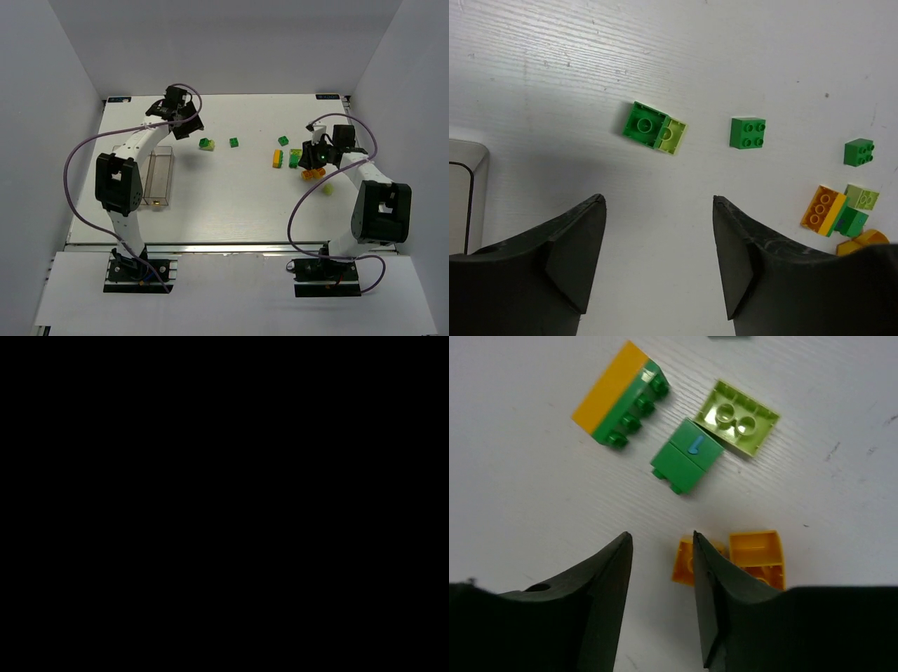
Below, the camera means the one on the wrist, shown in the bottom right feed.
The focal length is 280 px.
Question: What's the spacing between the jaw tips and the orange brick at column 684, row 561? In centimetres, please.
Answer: That's about 5.5 centimetres.

